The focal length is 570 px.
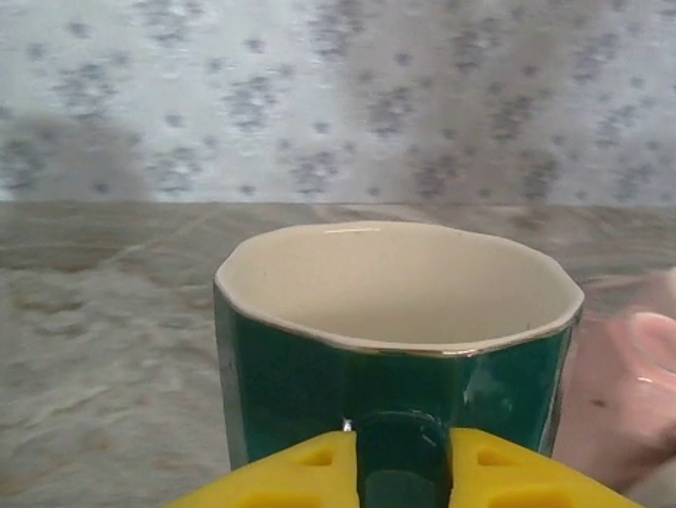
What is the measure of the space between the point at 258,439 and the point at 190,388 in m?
0.26

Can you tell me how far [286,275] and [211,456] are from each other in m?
0.23

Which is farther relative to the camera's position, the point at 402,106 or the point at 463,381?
the point at 402,106

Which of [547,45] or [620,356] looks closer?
[620,356]

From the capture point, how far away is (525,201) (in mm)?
579

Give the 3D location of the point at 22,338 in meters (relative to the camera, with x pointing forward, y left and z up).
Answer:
(0.379, 0.199, -0.054)

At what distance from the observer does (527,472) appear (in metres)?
0.07

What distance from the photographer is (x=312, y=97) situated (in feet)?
1.51

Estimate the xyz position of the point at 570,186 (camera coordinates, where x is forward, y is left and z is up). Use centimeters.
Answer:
(57.7, -24.4, 7.1)

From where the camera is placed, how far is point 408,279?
15.4 centimetres

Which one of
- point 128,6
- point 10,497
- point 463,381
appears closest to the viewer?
point 463,381

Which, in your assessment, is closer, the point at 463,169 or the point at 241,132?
the point at 241,132

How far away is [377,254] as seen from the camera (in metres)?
0.15

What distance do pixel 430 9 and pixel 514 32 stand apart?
0.254 feet

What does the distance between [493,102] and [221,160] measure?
241mm

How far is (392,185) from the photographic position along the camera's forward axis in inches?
20.97

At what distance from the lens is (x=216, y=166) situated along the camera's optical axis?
0.49 m

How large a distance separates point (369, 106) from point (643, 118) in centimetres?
28.3

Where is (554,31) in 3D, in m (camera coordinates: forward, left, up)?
(0.458, -0.181, 0.186)

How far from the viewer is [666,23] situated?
0.47 metres

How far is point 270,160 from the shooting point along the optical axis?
49.3 cm

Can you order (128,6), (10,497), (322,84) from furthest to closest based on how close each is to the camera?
1. (322,84)
2. (128,6)
3. (10,497)

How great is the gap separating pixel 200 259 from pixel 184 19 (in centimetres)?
17.4
